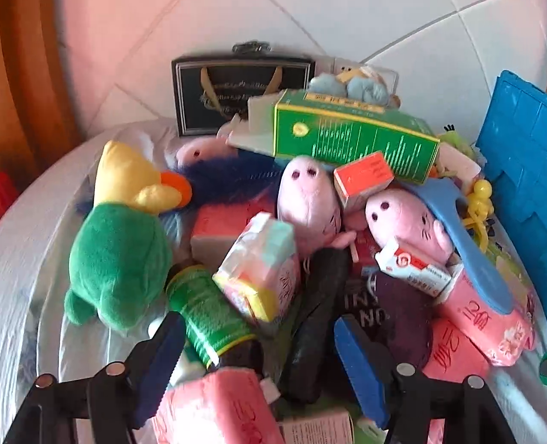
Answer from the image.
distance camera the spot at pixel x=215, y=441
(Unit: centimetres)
10.3 centimetres
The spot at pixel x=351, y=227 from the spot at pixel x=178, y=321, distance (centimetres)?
22.5 centimetres
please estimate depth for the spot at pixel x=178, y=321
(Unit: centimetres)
10.1 centimetres
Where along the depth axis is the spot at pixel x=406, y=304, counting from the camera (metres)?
0.171 metres
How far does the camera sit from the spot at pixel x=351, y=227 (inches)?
11.2 inches
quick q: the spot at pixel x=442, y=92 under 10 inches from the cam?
no
